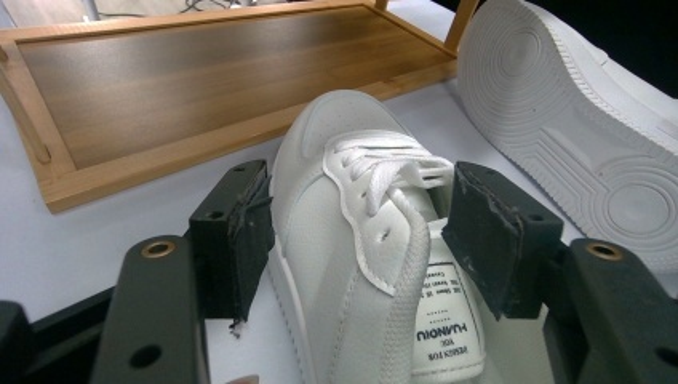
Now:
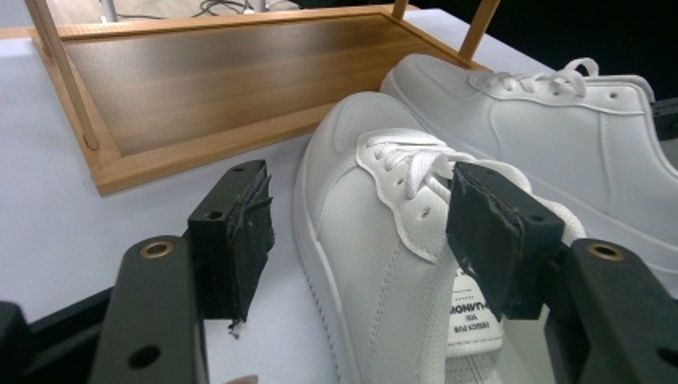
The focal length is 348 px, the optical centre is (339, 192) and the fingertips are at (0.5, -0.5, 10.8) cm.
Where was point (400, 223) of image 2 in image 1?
[360, 245]
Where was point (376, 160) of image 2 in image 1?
[343, 168]
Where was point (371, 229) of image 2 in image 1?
[334, 248]
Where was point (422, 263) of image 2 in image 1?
[380, 295]
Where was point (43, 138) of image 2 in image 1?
out of view
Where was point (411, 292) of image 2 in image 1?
[369, 328]
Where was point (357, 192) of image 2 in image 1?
[322, 205]
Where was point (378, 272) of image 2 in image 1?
[338, 300]
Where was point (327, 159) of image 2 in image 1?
[294, 166]
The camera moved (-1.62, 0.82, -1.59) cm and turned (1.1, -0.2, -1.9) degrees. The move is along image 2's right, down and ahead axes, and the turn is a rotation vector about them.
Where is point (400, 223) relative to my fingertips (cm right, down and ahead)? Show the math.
Match in image 1: (360, 245)
Lens distortion: small
Corrected for the turn = (360, 245) rotated by (-1.1, 0.2, 1.9) degrees = (359, 253)
Parallax in x = 359 - 400 = -41 px
Pixels from centre = 359 - 339 = 20 px
Depth = (focal length × move right - pixels from centre × move ahead) / parallax = (348 × (-1.62) - 20 × (-1.59)) / (-41) = (-563.76 - (-31.8)) / (-41) = -531.96 / (-41) = 13.0 cm
Right of the camera = (x - centre x) × depth / focal length = (400 - 339) × 13.0 / 348 = 2.3 cm
Down from the camera = (y - centre y) × depth / focal length = (223 - 192) × 13.0 / 348 = 1.2 cm
Offset = (right, down, depth) - fingertips = (2.3, 1.2, 13.0) - (0.5, -0.5, 10.8) = (1.8, 1.7, 2.2) cm
Between the fingers? no
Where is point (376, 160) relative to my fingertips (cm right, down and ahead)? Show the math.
Match in image 1: (343, 168)
Lens distortion: small
Corrected for the turn = (343, 168) rotated by (-1.1, 0.2, 1.9) degrees = (345, 175)
Parallax in x = 345 - 376 = -31 px
Pixels from centre = 345 - 339 = 6 px
Depth = (focal length × move right - pixels from centre × move ahead) / parallax = (348 × (-1.62) - 6 × (-1.59)) / (-31) = (-563.76 - (-9.54)) / (-31) = -554.22 / (-31) = 17.9 cm
Right of the camera = (x - centre x) × depth / focal length = (376 - 339) × 17.9 / 348 = 1.9 cm
Down from the camera = (y - centre y) × depth / focal length = (160 - 192) × 17.9 / 348 = -1.6 cm
Offset = (right, down, depth) - fingertips = (1.9, -1.6, 17.9) - (0.5, -0.5, 10.8) = (1.4, -1.1, 7.1) cm
Between the fingers? no
